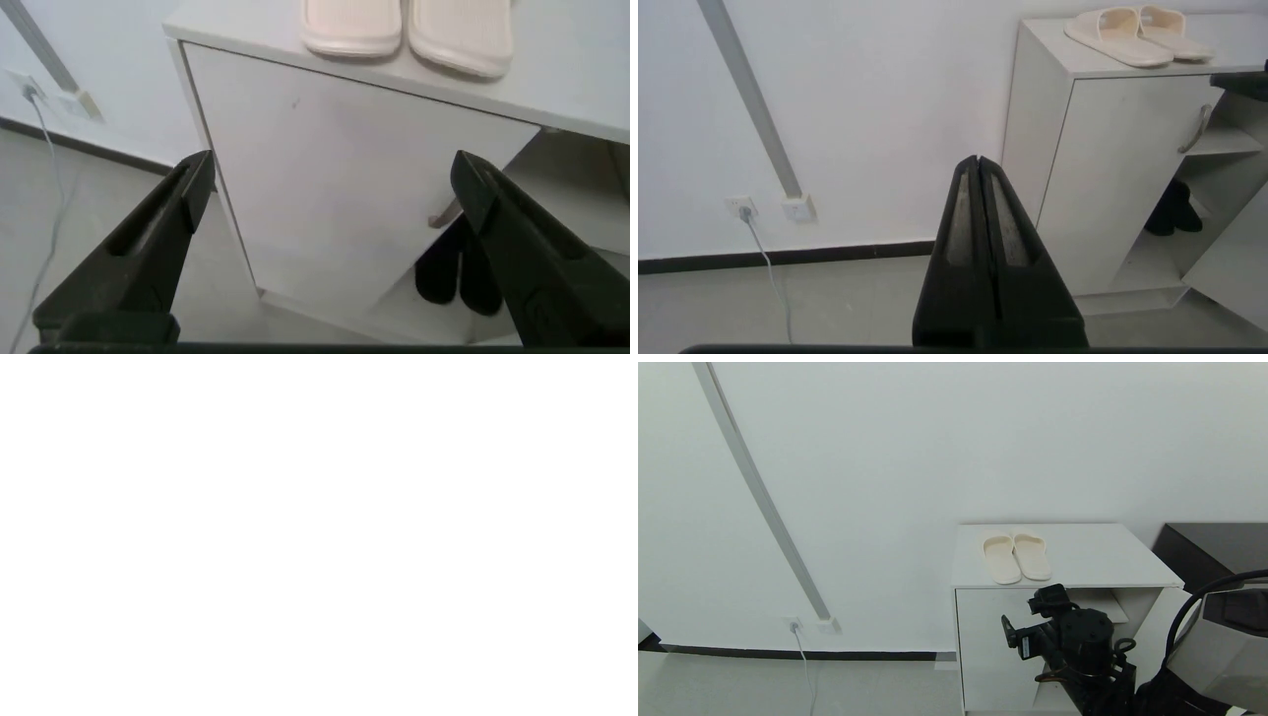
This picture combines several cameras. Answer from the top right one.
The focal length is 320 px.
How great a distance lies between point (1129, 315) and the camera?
87.1cm

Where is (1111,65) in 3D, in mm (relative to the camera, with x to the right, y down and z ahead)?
(198, -140, 393)

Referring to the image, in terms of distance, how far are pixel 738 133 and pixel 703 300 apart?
0.503 m

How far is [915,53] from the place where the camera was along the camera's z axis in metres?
0.595

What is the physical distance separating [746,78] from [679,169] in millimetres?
291

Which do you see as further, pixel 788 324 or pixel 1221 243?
pixel 788 324

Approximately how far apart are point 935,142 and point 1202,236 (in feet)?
2.081

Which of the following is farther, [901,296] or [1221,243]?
[901,296]

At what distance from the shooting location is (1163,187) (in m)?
0.538

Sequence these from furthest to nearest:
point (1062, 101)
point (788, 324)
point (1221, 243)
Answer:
point (788, 324), point (1221, 243), point (1062, 101)

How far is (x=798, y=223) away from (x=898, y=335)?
1.243 ft

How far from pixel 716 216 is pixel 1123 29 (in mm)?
936

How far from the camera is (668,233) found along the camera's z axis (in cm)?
80.2

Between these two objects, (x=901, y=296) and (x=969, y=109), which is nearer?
(x=969, y=109)

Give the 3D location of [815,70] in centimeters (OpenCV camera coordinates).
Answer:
(-25.2, -20.1, 59.4)

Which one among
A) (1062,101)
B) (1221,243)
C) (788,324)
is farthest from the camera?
(788,324)

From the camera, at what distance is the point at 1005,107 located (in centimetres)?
67.6

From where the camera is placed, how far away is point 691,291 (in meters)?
0.848

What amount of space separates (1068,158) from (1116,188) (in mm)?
130

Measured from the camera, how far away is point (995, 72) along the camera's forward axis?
631mm

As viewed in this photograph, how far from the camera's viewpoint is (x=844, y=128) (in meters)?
0.668

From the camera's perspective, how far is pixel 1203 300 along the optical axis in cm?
90.7

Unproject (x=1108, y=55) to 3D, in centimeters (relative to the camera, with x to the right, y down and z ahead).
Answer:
(20.7, -16.1, 41.8)
